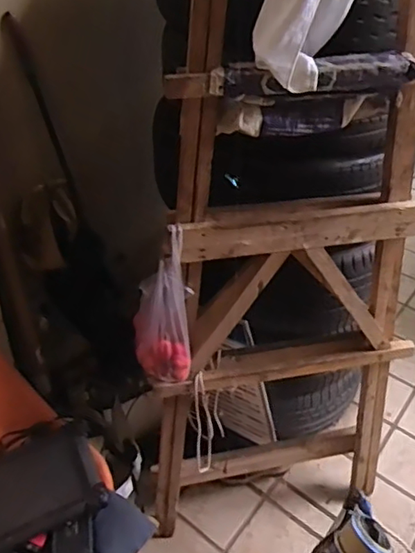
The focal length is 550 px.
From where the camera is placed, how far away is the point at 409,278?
8.689 feet

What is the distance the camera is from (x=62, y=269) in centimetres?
164.1

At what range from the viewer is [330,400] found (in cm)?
186.1

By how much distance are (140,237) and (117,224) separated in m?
0.093

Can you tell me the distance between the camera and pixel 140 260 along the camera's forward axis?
1764mm

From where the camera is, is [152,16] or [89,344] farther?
[89,344]

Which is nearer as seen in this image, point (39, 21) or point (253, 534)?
point (39, 21)

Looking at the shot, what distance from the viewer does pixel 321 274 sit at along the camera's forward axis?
51.39 inches

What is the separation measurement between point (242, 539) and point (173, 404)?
0.542 meters

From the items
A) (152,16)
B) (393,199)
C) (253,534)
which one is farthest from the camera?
(253,534)

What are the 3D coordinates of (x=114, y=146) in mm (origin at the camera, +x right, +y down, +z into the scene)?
(-267, -380, 1571)

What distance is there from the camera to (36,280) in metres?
1.600

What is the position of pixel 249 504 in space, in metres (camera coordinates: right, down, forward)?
(0.133, 0.701, 1.779)

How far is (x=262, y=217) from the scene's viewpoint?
3.857 ft

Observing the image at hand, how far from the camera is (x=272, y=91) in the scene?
3.310ft

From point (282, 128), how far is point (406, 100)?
273 mm

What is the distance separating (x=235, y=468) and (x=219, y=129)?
1.028 metres

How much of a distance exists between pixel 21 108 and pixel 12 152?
0.111 meters

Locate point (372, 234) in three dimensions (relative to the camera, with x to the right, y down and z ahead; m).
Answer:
(0.373, -0.099, 1.235)

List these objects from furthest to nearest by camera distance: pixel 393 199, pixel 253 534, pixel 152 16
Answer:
1. pixel 253 534
2. pixel 152 16
3. pixel 393 199

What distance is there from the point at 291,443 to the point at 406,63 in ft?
3.595

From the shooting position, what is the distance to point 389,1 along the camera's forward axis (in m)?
1.073
